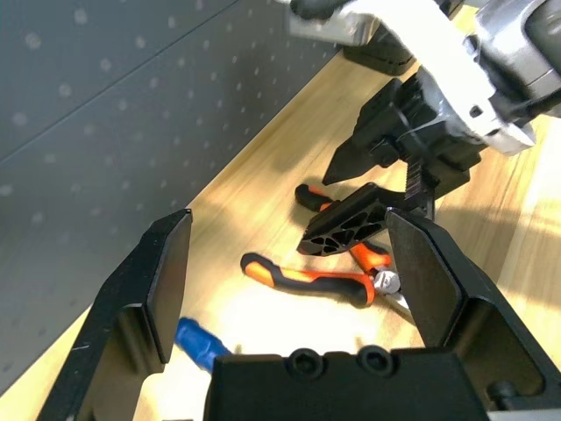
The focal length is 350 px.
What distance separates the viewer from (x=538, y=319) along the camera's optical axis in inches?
9.91

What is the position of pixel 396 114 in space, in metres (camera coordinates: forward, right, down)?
(0.204, 0.069, -0.058)

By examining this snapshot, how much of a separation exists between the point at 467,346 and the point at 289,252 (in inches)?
7.98

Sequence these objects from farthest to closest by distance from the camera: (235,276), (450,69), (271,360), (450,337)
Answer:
1. (235,276)
2. (450,69)
3. (450,337)
4. (271,360)

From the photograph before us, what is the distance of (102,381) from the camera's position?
6.7 cm

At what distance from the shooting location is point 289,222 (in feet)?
0.994

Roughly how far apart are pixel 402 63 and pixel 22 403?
472mm

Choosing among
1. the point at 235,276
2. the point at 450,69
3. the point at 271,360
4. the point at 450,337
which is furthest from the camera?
the point at 235,276

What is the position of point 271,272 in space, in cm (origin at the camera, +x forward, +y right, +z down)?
(26.2, -0.6, 4.5)

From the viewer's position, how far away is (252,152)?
347 mm

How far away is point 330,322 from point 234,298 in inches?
2.89

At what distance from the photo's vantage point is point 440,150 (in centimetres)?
20.4

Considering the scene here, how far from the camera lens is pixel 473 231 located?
29.8cm

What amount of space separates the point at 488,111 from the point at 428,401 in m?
0.165

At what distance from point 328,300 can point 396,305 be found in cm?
5.0

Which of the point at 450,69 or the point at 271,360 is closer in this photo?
the point at 271,360

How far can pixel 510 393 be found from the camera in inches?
2.50

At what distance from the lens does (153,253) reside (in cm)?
9.5

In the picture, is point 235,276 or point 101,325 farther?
point 235,276

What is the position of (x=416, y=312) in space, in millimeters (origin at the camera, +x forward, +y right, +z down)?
(107, 43, 31)

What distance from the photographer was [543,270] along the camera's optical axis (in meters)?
0.276

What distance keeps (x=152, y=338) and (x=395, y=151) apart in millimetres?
179

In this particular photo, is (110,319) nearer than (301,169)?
Yes
